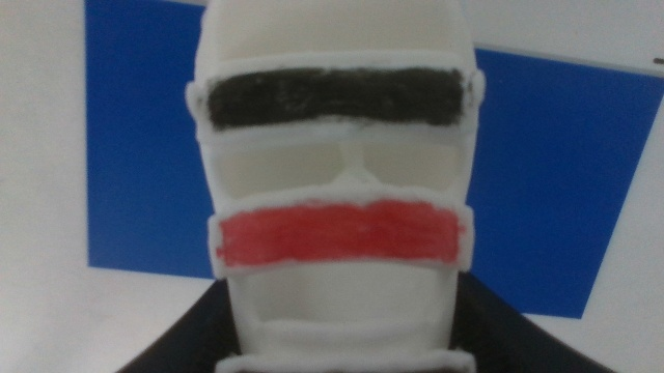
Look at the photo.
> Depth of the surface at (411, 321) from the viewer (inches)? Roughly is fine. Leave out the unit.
3
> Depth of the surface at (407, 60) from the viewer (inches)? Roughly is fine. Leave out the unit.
3
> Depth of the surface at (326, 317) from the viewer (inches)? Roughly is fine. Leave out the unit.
3
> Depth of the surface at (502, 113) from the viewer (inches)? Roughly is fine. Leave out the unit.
7
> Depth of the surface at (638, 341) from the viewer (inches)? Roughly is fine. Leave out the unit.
9
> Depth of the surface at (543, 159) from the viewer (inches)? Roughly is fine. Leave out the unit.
7
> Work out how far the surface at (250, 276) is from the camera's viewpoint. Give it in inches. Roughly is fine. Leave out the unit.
3
